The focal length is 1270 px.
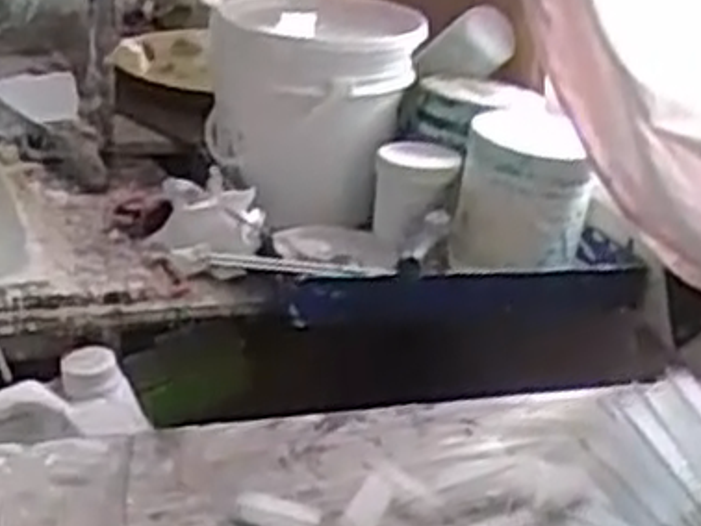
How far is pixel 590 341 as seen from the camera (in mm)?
1139

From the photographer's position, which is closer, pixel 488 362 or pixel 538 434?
pixel 538 434

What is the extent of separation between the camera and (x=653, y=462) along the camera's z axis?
0.591 m

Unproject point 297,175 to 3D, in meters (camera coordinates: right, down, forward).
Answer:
(-0.048, -0.080, 1.155)

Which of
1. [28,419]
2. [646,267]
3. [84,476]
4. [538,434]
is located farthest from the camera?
[646,267]

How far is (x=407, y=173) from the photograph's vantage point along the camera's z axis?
109.4 centimetres

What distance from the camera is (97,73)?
4.083ft

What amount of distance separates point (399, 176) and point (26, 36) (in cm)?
66.0

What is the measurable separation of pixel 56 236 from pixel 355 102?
0.930ft

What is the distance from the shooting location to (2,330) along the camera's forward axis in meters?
0.973

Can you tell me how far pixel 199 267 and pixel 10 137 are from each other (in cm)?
28.2

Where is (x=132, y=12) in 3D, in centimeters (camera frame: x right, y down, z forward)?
(-28.1, -32.4, 163.1)

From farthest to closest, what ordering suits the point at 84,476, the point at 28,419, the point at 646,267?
1. the point at 646,267
2. the point at 28,419
3. the point at 84,476

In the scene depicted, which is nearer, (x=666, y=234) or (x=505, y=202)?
(x=666, y=234)

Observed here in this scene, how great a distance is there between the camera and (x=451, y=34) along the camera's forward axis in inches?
46.02

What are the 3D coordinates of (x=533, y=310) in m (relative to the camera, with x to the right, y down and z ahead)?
(0.155, 0.040, 1.095)

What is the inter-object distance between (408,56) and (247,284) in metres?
0.244

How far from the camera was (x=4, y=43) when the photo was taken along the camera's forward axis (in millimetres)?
1564

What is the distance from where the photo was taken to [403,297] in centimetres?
104.7

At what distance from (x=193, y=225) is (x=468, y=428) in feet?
1.076

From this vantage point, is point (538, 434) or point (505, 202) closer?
point (538, 434)

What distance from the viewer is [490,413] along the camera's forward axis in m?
0.869

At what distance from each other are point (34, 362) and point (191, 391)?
0.209m
